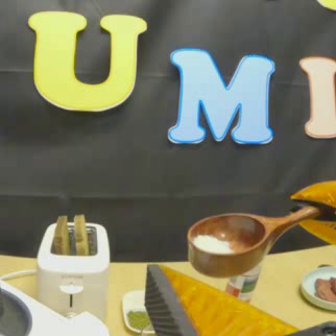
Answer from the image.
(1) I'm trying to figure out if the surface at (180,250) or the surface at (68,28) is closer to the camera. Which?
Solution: That's the surface at (68,28).
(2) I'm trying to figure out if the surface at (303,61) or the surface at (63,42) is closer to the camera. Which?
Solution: That's the surface at (63,42).
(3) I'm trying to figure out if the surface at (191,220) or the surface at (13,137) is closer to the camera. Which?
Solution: That's the surface at (13,137).
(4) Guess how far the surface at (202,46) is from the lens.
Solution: About 98.2 cm.
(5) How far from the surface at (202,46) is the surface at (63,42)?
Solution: I'd say 43.4 cm.
